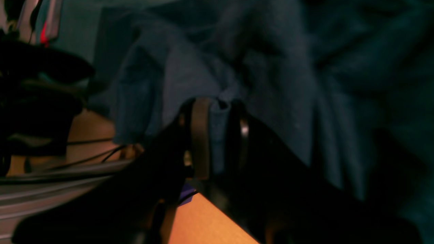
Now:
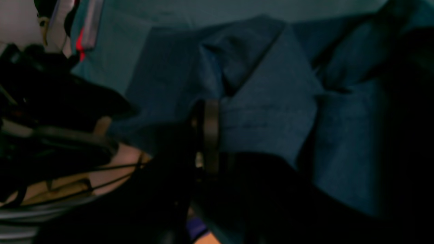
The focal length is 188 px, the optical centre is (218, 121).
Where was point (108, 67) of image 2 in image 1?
[72, 54]
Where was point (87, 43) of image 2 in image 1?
[50, 34]
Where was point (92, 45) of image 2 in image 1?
[55, 34]
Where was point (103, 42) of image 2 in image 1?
[65, 30]
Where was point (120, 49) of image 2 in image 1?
[83, 34]
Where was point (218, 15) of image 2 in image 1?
out of view
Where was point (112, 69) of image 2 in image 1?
[77, 55]
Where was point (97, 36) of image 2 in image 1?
[59, 25]
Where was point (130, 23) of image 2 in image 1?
[89, 9]
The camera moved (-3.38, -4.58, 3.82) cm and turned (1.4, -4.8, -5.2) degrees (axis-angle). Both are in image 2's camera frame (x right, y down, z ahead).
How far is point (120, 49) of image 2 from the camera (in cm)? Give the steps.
Same point in image 1: (83, 34)
Lens distortion: small
Corrected for the turn = (83, 34) rotated by (-1.4, 4.8, 5.2) degrees = (114, 33)
Shift in y = 33 - 49 = -16 px
Pixels from centre = 33 - 121 = -88 px
Depth = (focal length * move down - pixels from centre * move ahead) / shift = (188 * (-4.58) - (-88) * 3.82) / (-16) = (-861.04 - (-336.16)) / (-16) = -524.88 / (-16) = 32.8 cm
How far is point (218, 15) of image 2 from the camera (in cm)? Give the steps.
Same point in image 1: out of view, so can't triangulate
Depth ≈ 18.8 cm
